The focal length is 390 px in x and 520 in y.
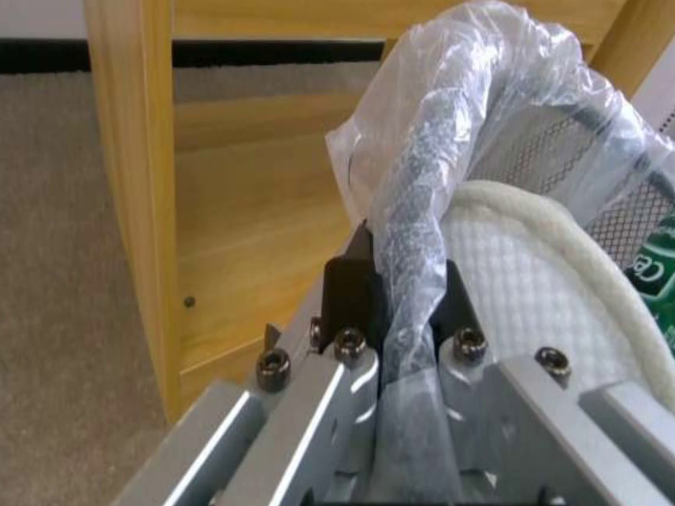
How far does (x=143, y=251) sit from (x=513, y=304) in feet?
1.111

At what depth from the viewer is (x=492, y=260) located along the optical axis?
0.614ft

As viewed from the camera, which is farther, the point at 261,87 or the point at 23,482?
the point at 261,87

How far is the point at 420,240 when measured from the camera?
118mm

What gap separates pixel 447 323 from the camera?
10.7 cm

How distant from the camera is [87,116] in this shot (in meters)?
0.720

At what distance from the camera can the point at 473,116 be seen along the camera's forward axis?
13.0cm

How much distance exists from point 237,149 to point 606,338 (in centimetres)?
57.7

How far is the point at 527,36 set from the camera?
0.164 metres

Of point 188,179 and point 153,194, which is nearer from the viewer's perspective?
point 153,194

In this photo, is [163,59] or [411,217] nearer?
[411,217]

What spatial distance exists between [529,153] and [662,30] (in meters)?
0.564

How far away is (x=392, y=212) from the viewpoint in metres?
0.125

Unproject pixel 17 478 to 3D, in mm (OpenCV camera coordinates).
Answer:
(-339, 179, 412)

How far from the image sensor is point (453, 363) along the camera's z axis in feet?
0.314

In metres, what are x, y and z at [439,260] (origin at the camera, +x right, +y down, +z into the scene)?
(0.031, 0.002, 0.116)

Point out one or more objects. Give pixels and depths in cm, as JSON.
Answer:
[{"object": "white quilted slipper", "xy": [539, 286], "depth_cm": 17.9}]

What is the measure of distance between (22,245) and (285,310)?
387mm
